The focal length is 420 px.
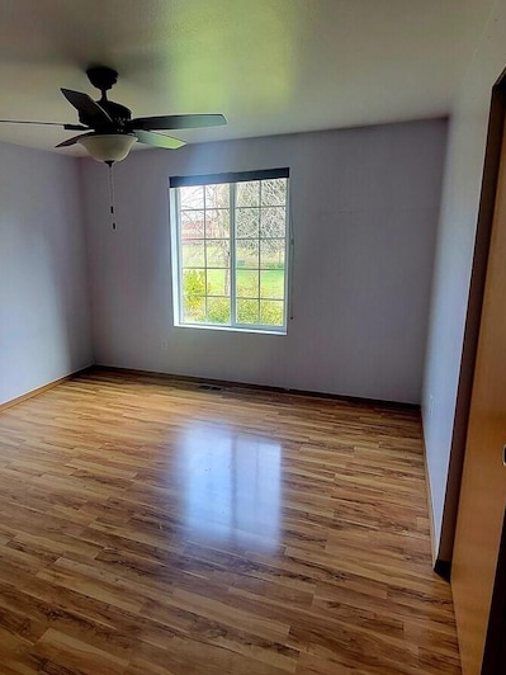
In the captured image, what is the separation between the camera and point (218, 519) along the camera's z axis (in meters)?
2.34

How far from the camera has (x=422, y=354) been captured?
149 inches

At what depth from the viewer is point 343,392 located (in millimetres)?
4082

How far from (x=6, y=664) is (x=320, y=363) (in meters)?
3.19

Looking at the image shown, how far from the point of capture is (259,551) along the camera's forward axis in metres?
2.11

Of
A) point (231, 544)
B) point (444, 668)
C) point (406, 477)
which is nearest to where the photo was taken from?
point (444, 668)

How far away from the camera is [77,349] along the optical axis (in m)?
4.67

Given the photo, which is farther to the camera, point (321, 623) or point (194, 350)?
point (194, 350)

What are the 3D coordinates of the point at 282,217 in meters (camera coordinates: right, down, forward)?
(0.24, -1.10, 3.98)

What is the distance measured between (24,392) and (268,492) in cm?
274

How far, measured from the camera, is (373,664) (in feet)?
5.20

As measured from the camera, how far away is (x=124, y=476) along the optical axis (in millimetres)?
2690

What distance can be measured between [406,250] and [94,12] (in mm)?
2845

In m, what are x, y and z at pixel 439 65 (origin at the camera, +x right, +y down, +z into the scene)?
(0.95, -1.41, 2.34)

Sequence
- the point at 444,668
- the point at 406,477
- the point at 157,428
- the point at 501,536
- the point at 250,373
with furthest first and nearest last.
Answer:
the point at 250,373 > the point at 157,428 > the point at 406,477 > the point at 444,668 > the point at 501,536

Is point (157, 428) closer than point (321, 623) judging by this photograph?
No

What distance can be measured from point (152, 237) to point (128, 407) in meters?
1.78

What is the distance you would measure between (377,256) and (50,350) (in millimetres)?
3322

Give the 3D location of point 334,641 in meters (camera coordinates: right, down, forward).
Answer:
(0.30, 1.16, 1.66)

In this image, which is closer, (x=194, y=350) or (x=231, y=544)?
(x=231, y=544)

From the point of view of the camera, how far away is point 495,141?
1690mm

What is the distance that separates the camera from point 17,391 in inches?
152

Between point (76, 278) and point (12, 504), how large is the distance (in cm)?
277
